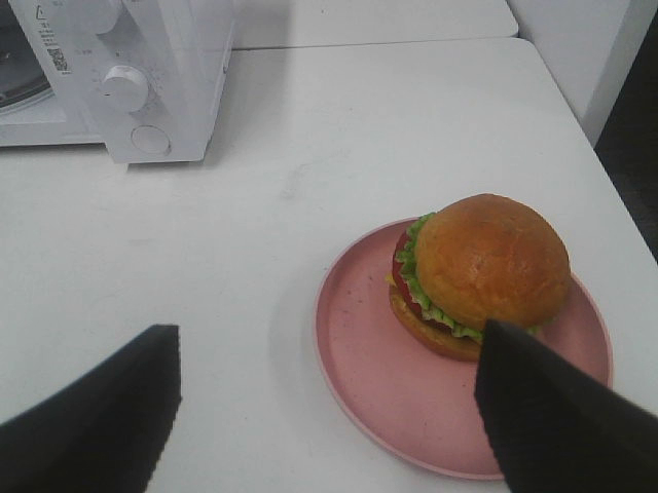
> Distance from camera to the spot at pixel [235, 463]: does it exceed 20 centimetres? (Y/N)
Y
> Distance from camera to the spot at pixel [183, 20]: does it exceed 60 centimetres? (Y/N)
N
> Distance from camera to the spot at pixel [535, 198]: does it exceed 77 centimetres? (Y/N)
N
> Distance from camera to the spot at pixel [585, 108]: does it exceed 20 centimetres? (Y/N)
Y
